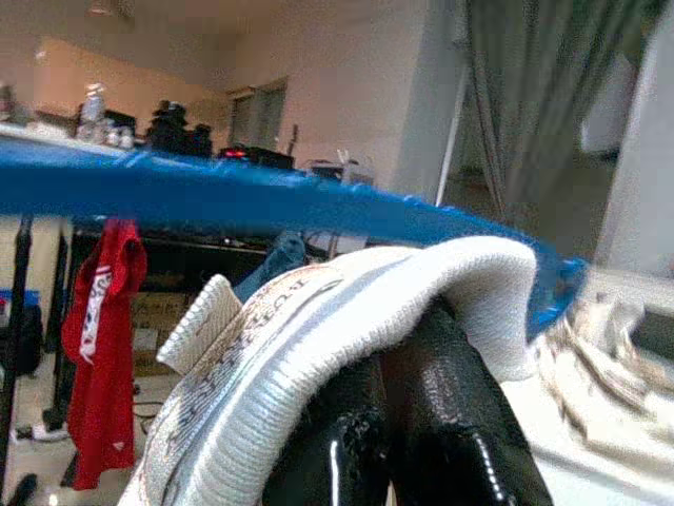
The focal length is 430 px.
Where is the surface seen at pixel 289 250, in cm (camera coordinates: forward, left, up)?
(97.9, 11.0, -0.7)

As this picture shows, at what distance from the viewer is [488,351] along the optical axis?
87 mm

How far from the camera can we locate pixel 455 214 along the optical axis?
0.275 ft

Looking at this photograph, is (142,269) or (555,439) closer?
(555,439)

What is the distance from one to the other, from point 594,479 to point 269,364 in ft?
1.461

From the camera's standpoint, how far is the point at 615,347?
58.6 centimetres

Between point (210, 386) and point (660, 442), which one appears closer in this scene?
point (210, 386)

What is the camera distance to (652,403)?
47.6cm

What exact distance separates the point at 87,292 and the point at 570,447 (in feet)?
3.161

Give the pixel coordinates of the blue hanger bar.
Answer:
(211,195)

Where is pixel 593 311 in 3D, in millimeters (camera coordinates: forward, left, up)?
(598, -368, -92)

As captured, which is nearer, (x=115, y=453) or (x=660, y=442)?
(x=660, y=442)

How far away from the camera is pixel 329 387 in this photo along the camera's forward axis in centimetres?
6.1

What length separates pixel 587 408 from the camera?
0.463 metres

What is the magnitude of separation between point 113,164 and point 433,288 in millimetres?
52

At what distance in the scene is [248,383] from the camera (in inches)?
2.39

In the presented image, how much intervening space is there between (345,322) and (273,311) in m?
0.018

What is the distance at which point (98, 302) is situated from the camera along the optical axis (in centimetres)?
92.6
